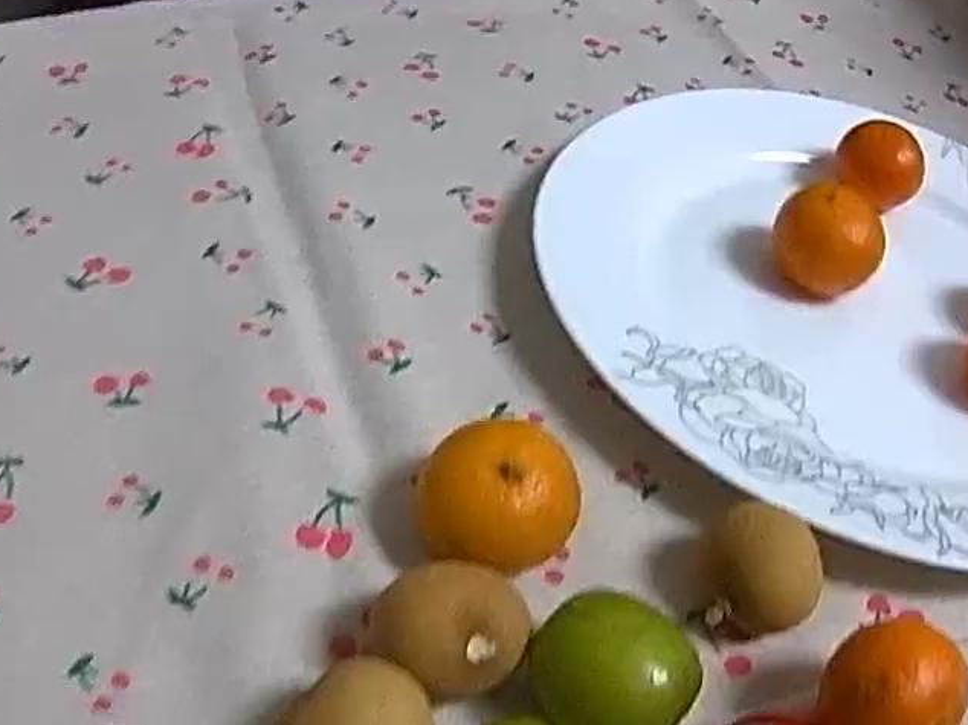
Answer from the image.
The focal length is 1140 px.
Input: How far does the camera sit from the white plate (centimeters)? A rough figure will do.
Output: The estimated depth of the white plate from the camera is 28 centimeters.
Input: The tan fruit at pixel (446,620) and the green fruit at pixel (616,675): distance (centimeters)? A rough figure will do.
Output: distance from the tan fruit at pixel (446,620) to the green fruit at pixel (616,675) is roughly 3 centimeters
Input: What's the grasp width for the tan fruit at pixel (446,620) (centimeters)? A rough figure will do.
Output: A grasp on the tan fruit at pixel (446,620) requires a jaw opening of about 3 centimeters.
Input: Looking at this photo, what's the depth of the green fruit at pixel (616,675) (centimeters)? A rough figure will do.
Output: The z-distance from the camera to the green fruit at pixel (616,675) is 20 centimeters.
